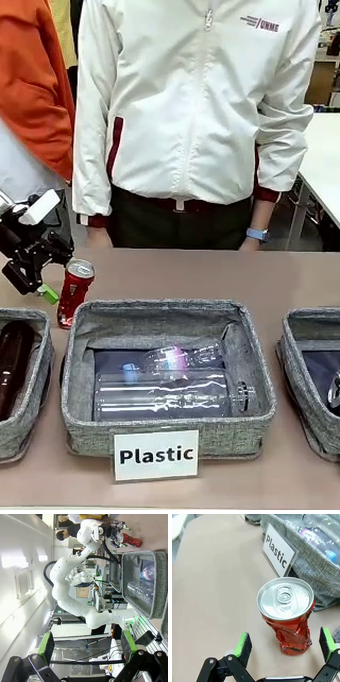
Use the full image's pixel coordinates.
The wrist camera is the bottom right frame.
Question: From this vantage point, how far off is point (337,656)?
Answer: About 7.3 centimetres from the camera.

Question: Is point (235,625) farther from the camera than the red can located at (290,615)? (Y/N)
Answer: Y

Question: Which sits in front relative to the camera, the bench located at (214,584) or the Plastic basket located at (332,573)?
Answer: Should be the Plastic basket.

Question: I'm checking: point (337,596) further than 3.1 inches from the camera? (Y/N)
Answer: Y

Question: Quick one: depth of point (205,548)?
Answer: 35.8 centimetres.

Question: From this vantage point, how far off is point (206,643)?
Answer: Approximately 21.6 centimetres.

